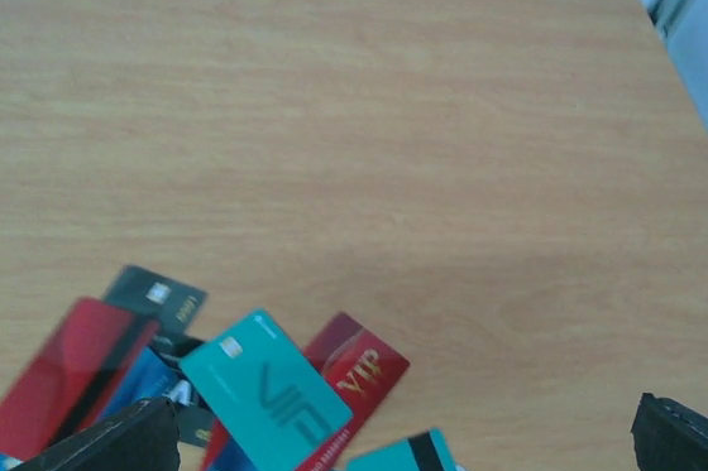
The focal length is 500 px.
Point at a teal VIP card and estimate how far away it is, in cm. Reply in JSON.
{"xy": [280, 409], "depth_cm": 26.4}
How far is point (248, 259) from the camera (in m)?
0.313
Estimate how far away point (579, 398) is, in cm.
28.8
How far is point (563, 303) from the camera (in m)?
0.321
